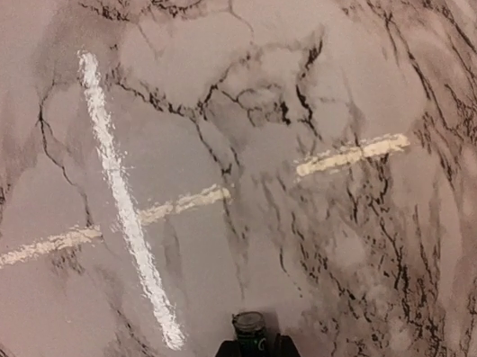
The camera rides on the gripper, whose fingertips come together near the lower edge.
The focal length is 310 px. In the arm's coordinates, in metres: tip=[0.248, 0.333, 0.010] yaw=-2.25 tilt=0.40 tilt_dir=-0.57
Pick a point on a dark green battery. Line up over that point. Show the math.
Dark green battery: pixel (248, 323)
Going straight down, the gripper lands at: (255, 350)
Offset right in the picture: about -0.003 m
Offset up in the picture: about 0.010 m
Picture right, in the arm's axes = (cos(yaw), sin(yaw)) = (cos(-2.25), sin(-2.25)) = (-0.628, -0.778)
Picture up, in the arm's axes = (-sin(yaw), cos(yaw)) = (0.778, -0.628)
Move = offset right * picture right + offset up * picture up = -0.003 * (-0.628, -0.778) + 0.010 * (0.778, -0.628) = (0.010, -0.004) m
New position = tip + move = (0.248, 0.333) + (0.010, -0.004) = (0.258, 0.329) m
Distance to move = sqrt(0.010^2 + (-0.004)^2) = 0.011 m
Lined up to begin with (within 0.02 m)? 0.011 < 0.02, so yes
